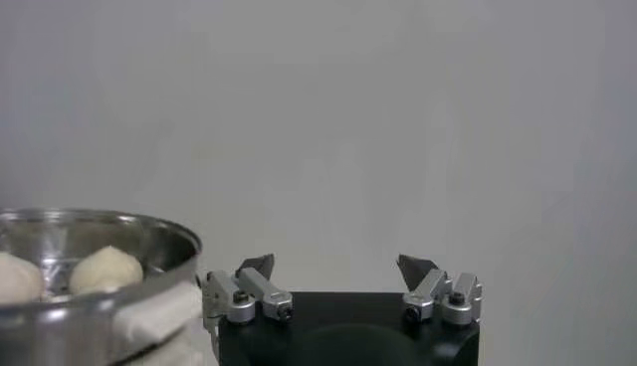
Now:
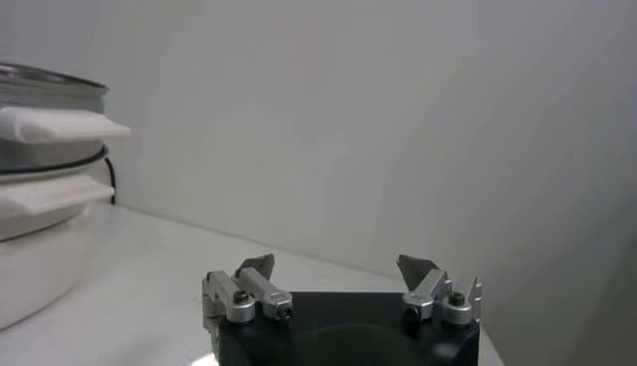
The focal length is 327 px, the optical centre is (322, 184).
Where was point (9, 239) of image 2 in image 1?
out of view
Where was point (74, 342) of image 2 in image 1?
out of view
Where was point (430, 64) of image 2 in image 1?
[518, 184]
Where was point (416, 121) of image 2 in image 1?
[507, 246]
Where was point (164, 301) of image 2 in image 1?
out of view
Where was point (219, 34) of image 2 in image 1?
[297, 161]
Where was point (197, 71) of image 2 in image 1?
[277, 194]
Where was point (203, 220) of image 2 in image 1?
hidden
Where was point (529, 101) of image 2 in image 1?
out of view
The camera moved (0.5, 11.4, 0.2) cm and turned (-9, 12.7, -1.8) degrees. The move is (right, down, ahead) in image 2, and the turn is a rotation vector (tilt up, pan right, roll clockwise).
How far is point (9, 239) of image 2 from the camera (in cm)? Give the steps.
In image 1: out of view, so can't triangulate
Depth ~ 27.0 cm
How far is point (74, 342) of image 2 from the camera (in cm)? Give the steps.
In image 1: out of view, so can't triangulate
Depth ~ 29.2 cm
